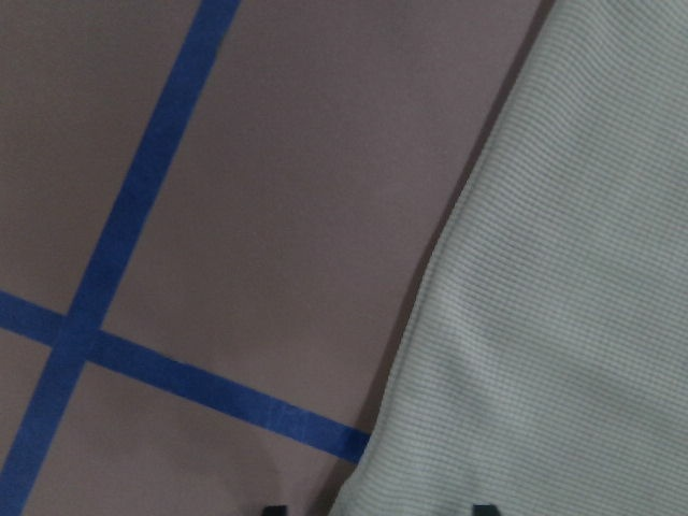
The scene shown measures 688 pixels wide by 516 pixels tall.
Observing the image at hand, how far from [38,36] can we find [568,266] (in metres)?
0.167

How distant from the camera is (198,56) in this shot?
0.141m

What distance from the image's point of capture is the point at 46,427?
145 mm

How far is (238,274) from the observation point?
0.480ft

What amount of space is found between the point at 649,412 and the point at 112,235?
0.174 meters

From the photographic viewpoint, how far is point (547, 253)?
0.153 metres

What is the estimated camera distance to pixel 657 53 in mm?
150

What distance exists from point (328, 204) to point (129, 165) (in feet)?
0.189

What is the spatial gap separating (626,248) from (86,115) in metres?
0.165

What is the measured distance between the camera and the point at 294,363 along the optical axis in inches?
5.90

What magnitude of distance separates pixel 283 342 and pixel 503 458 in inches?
3.09

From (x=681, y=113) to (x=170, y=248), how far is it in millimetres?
158

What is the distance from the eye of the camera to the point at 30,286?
14.2 centimetres

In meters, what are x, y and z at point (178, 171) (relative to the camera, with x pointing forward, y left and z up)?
(0.143, 0.047, 0.026)

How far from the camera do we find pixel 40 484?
14.6cm

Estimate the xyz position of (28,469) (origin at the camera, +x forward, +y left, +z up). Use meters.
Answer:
(0.146, 0.093, -0.061)

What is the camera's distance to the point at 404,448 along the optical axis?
15.0cm

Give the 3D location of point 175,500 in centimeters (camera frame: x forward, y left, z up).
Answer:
(15.0, 5.1, -7.2)
